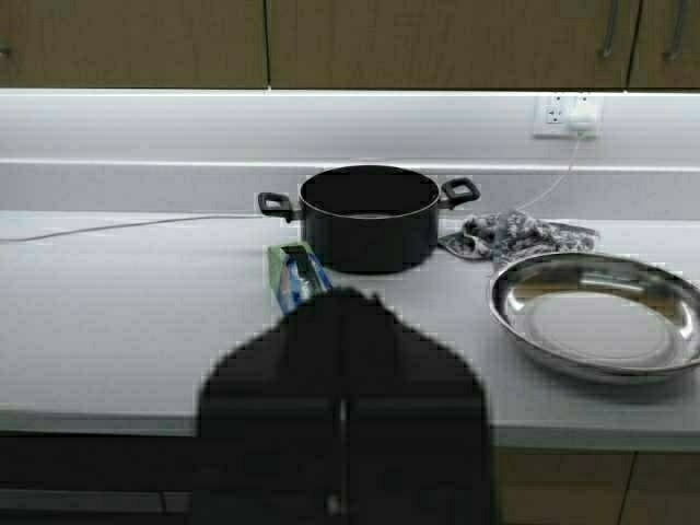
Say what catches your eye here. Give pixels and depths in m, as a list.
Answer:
- steel bowl (595, 318): 0.969 m
- patterned cloth (515, 233): 1.113 m

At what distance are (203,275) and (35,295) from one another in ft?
0.793

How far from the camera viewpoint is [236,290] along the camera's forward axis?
1.050 m

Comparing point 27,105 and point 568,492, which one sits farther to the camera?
point 27,105

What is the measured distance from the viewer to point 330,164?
1242 mm

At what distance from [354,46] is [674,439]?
0.567 meters

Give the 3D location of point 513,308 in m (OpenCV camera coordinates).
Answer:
(0.224, 0.038, 0.984)

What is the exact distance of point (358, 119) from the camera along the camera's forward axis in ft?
3.948

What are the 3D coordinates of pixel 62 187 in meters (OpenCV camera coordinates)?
(-0.510, -0.168, 1.288)

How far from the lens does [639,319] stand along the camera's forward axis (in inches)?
38.01

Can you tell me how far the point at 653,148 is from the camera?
119.8 cm

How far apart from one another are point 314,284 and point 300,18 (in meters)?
0.325

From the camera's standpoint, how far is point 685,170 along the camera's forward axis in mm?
1198

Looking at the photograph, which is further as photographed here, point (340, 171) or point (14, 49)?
point (340, 171)

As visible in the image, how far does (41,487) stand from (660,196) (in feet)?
3.434

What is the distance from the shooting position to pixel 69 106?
1.218m

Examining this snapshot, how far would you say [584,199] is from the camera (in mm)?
1232
